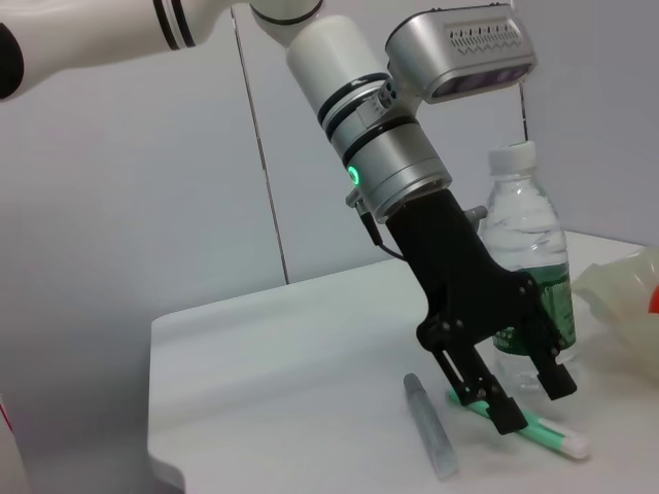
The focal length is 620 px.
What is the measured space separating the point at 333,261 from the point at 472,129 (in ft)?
0.95

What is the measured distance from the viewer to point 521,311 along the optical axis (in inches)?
14.61

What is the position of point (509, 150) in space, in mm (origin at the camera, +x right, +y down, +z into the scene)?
(121, -69, 440)

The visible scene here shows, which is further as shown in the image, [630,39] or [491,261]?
[630,39]

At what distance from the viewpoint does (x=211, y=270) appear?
87.7 centimetres

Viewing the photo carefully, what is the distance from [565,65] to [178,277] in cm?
59.5

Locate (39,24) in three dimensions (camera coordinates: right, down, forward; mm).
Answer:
(-187, -142, 397)

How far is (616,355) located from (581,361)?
1.12 inches

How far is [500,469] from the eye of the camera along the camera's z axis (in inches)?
14.70

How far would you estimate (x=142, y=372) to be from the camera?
0.87 meters

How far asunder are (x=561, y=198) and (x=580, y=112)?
0.14 metres

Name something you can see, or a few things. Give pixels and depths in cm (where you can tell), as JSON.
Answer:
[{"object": "green glue stick", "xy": [535, 430], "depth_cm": 39.2}, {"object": "grey art knife", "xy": [431, 426], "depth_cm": 42.0}, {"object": "bottle", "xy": [527, 270]}]

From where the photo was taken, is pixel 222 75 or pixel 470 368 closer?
pixel 470 368

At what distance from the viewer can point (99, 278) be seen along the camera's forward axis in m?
0.84

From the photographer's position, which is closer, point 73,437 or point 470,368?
point 470,368

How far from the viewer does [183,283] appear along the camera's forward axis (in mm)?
869

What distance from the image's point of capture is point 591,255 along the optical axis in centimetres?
78.3

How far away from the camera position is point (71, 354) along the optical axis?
2.769 ft
